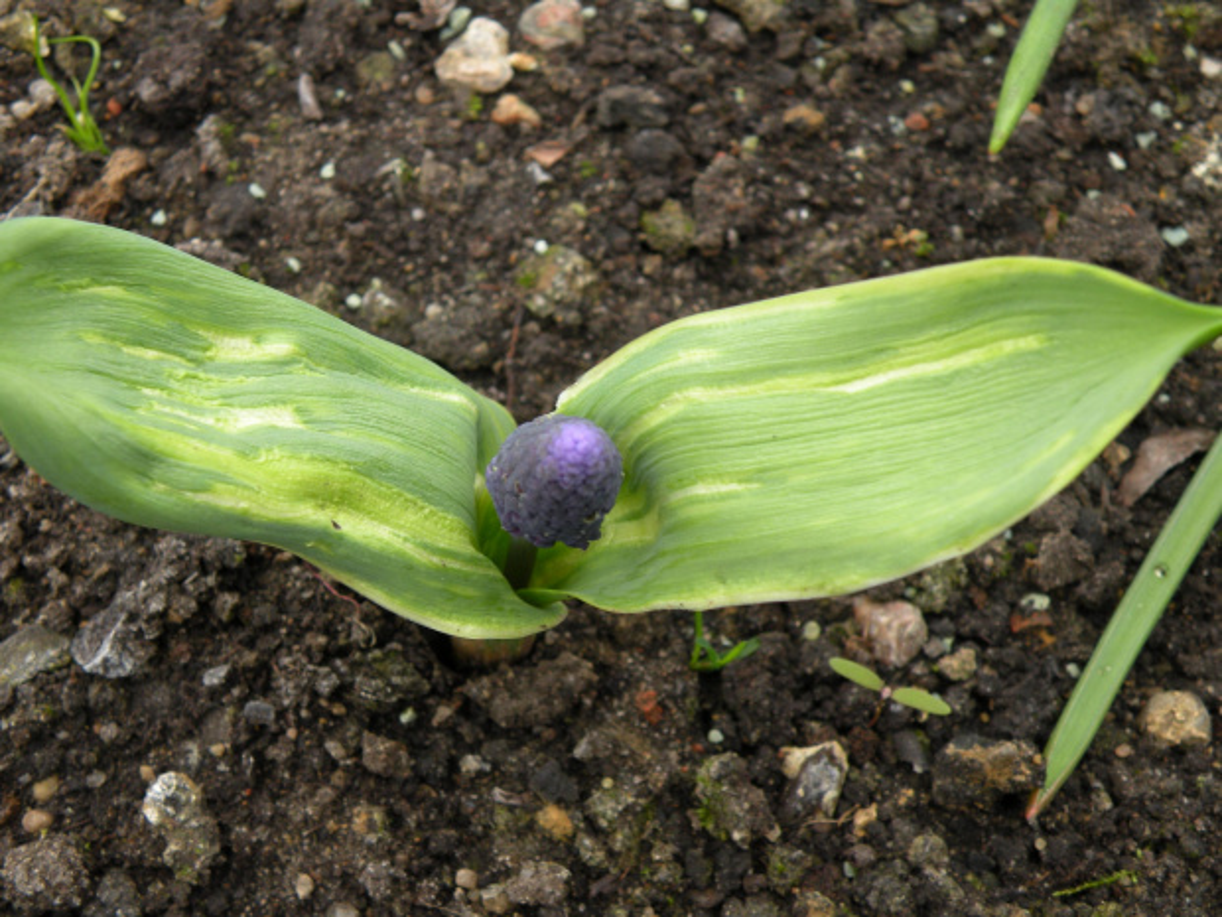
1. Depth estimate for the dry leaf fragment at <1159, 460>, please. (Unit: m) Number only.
0.321
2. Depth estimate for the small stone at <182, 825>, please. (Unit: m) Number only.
0.275
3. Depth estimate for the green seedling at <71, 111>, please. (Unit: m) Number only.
0.338
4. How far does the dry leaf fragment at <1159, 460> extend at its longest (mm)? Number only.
22
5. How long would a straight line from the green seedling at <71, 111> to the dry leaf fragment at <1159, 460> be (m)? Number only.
0.230
